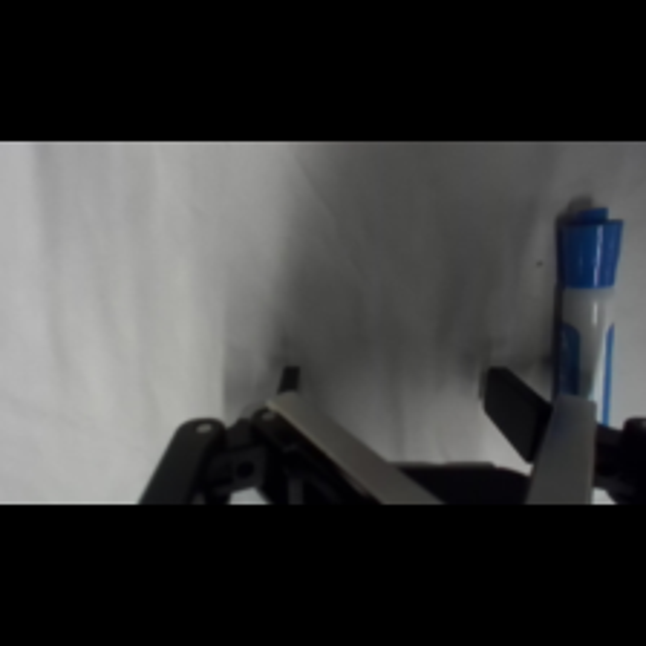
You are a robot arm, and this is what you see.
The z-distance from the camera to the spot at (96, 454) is 17.7 cm.
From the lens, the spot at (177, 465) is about 8.5 cm away.
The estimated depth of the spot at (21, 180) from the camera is 14.5 cm.
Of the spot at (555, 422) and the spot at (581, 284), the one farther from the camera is the spot at (581, 284).
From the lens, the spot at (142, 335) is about 16.0 cm away.
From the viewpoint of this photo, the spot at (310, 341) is 15.7 cm away.
